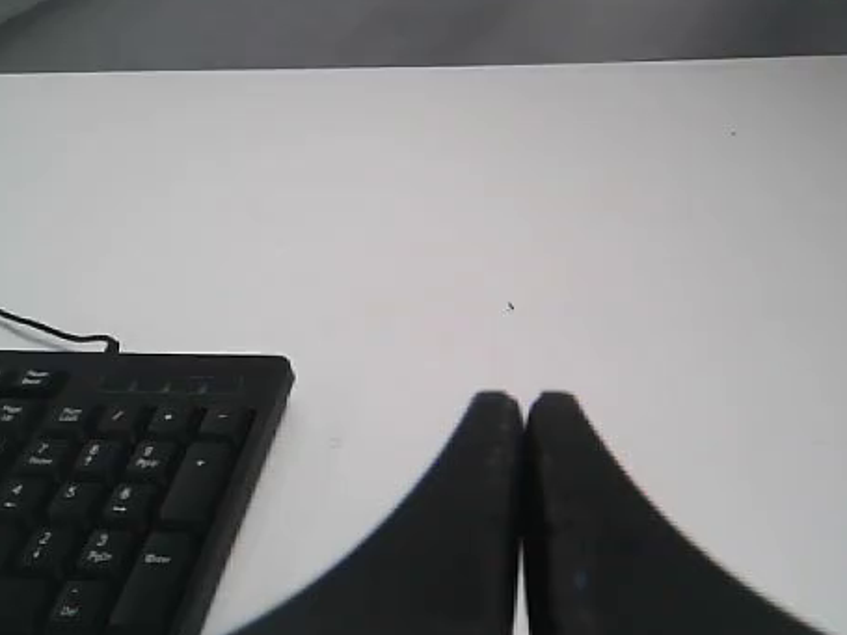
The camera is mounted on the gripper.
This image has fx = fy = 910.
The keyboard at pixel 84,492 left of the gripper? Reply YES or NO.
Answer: YES.
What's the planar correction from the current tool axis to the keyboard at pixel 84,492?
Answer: Left by 5.8 inches, then down by 4.6 inches.
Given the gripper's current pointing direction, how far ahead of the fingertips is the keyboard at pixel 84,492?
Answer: 6.7 inches.
